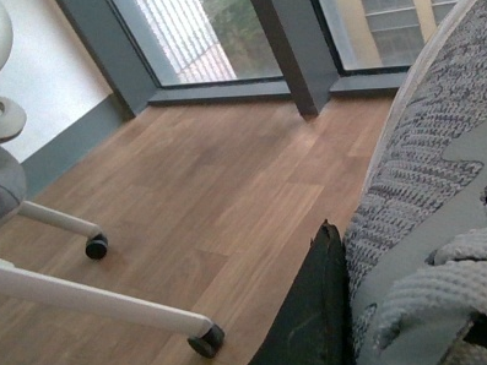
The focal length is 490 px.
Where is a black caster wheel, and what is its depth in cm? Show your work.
Pixel: (206, 347)
Endpoints: (195, 350), (223, 335)
Apparent span = √((223 − 195)² + (350 − 335)²) = 32 px
True span ≈ 5.1 cm
Depth = focal length × true span / apparent span = 490 × 5.1 / 32 = 78.1 cm
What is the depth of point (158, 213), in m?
1.270
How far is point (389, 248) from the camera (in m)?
0.077
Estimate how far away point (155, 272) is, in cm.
106.0
